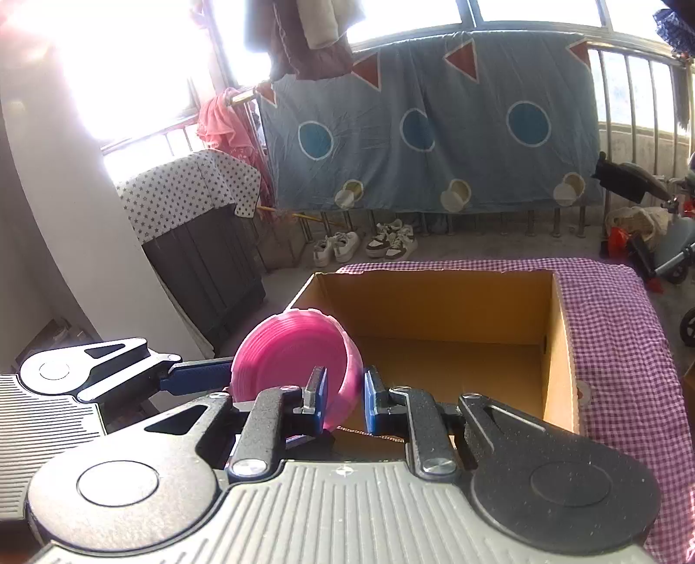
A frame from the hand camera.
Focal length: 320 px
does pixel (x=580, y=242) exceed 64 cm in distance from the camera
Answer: yes
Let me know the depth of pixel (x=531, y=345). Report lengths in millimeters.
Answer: approx. 365 mm
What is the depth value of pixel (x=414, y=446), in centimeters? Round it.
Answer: approx. 7 cm
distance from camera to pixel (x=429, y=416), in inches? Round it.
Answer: approx. 3 in
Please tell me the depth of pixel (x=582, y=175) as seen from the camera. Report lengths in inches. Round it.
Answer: approx. 45 in
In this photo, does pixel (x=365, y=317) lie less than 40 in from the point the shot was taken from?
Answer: yes
